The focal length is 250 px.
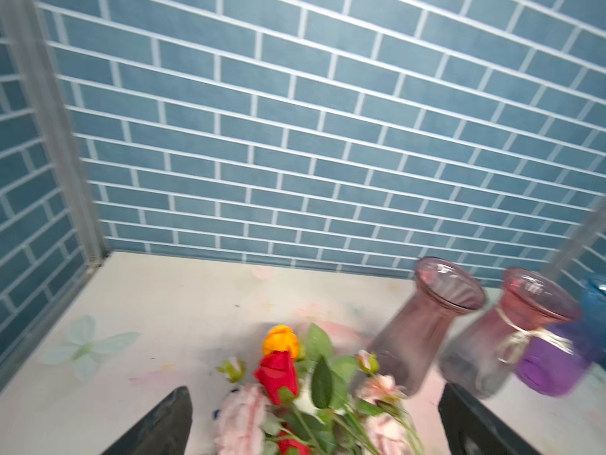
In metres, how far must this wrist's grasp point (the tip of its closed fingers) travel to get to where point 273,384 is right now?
0.237

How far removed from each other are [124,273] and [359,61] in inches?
22.89

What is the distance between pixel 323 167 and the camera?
53.8 cm

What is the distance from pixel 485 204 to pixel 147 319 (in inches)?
30.49

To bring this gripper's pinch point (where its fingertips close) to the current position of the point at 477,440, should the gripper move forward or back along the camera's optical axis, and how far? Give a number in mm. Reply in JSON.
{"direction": "back", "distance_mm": 25}

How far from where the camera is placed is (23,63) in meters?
0.419

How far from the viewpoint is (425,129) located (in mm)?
517

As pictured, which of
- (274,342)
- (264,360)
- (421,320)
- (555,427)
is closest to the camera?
(264,360)

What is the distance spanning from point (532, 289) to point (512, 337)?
0.252 feet

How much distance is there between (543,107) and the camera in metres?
0.515

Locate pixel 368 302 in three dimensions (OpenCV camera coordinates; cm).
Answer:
(15.5, 16.8, 58.2)

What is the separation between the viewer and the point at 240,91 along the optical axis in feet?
1.518

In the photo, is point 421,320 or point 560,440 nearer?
point 421,320

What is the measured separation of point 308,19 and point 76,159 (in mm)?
469

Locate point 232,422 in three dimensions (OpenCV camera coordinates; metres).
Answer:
(-0.073, 0.191, 0.256)

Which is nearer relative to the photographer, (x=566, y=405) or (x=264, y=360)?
(x=264, y=360)

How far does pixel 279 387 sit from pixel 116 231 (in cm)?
50.3

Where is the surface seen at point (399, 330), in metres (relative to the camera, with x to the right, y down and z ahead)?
(0.149, 0.150, 0.376)

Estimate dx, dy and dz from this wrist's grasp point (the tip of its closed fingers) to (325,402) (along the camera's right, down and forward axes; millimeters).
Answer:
(27, 156, 228)

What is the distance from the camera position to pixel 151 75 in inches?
17.53

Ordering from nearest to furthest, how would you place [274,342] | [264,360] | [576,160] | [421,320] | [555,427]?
[264,360]
[421,320]
[274,342]
[555,427]
[576,160]

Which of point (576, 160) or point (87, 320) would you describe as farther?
point (576, 160)

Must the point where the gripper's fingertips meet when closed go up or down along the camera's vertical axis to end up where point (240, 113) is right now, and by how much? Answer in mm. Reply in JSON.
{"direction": "up", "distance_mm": 246}

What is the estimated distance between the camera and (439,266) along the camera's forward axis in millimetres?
368

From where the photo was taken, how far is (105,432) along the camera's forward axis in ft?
1.026

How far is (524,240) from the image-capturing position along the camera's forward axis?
68.4 cm

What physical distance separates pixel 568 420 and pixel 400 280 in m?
0.394
